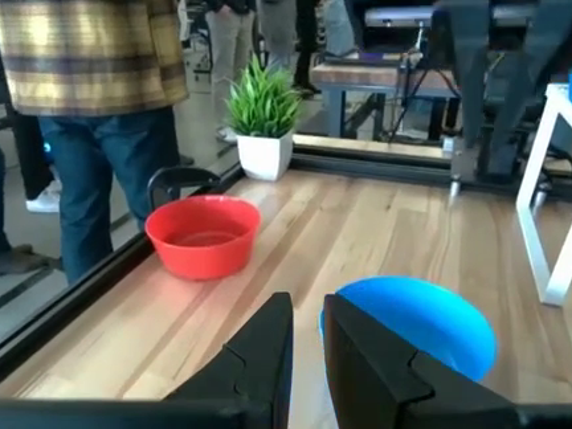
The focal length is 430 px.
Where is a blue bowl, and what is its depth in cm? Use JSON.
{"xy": [425, 313], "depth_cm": 34.8}
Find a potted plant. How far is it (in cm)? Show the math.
Pixel: (264, 103)
Opposite edges: (252, 176), (268, 72)
Size in pixels = √((268 - 252)² + (176 - 72)²) = 105 px
Actual size ≈ 15.5 cm
Distance = focal length × actual size / size in pixels = 430 × 15.5 / 105 = 63.5 cm
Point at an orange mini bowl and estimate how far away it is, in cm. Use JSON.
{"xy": [201, 227], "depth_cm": 51.4}
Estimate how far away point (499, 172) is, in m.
0.60
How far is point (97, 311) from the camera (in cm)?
40.1
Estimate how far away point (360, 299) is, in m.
0.35
